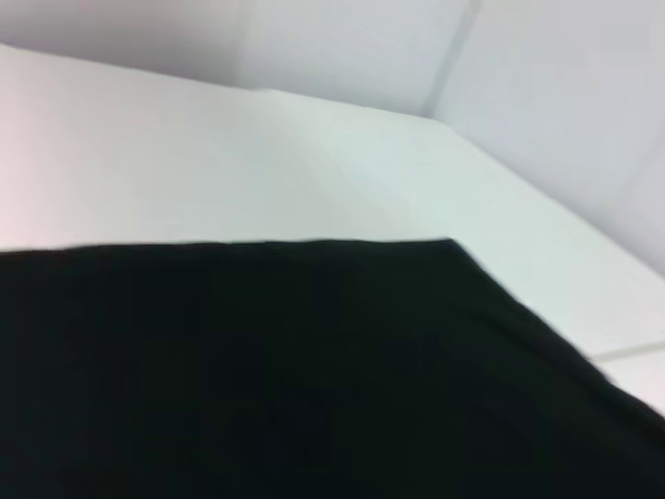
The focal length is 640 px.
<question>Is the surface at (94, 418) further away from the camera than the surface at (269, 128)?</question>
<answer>no</answer>
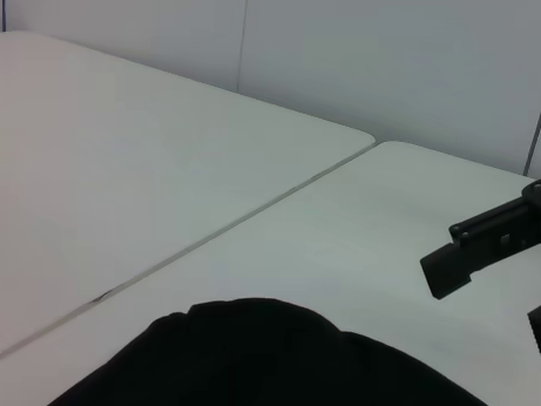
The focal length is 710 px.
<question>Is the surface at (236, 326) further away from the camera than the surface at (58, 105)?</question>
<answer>no</answer>
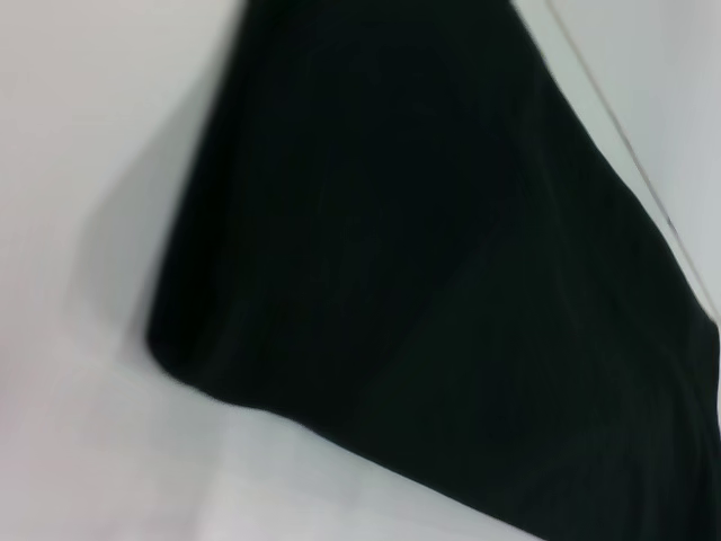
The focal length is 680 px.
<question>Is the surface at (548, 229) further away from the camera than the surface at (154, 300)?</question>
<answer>yes</answer>
